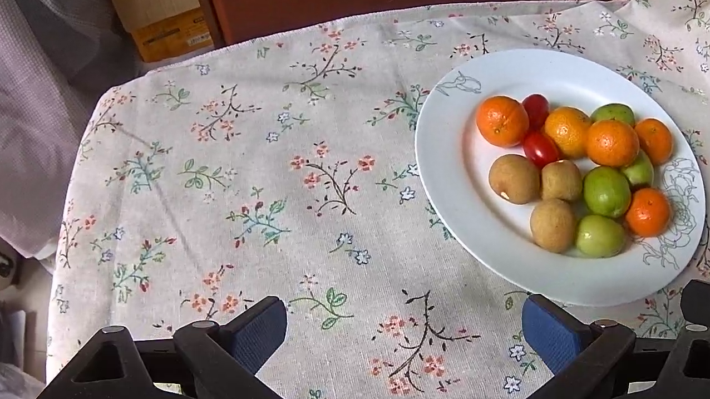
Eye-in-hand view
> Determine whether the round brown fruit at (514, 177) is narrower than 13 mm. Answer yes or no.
No.
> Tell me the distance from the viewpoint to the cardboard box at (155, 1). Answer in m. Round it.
0.36 m.
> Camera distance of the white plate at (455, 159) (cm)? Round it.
25 cm.
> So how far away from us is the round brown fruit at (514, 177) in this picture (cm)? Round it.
22 cm.
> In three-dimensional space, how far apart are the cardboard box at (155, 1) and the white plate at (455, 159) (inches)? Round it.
15 in.
